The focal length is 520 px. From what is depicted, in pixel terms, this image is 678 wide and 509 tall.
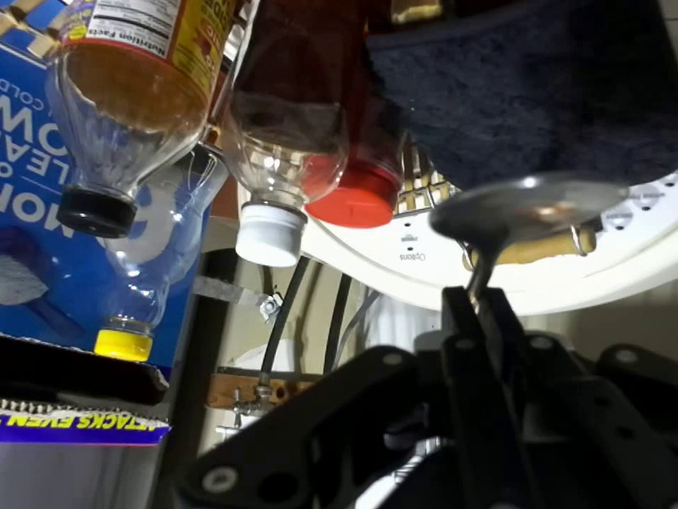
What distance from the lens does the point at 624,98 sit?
23.1 centimetres

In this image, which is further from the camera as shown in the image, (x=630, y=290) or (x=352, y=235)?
(x=352, y=235)

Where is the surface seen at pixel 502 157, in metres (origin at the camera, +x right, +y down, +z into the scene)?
(0.103, -0.061, 0.321)

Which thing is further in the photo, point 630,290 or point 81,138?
point 630,290

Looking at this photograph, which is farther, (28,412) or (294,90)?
(28,412)

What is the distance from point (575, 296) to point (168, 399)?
14.34 inches

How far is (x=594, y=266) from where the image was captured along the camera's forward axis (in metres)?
0.408

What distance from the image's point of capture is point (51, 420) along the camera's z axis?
1.264 feet

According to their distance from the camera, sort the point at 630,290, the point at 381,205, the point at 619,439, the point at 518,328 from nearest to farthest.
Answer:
the point at 619,439 → the point at 518,328 → the point at 381,205 → the point at 630,290

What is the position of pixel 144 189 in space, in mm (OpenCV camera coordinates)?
(-158, -53, 439)

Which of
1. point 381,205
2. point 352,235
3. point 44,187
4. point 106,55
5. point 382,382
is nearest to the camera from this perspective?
point 382,382

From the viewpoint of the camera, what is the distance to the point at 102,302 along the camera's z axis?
1.280ft

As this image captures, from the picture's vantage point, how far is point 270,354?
2.719ft

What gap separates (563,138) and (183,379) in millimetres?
869

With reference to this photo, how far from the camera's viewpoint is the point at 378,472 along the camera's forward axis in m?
0.115

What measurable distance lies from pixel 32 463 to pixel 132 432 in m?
0.403

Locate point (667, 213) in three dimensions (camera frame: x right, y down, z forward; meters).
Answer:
(0.248, -0.031, 0.373)

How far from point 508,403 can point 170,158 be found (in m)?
0.218

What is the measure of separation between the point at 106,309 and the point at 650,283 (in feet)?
1.377

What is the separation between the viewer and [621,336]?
67.3 centimetres

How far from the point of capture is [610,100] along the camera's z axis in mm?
234

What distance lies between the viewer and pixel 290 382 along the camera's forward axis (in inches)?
34.06

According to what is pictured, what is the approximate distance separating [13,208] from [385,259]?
29.0cm
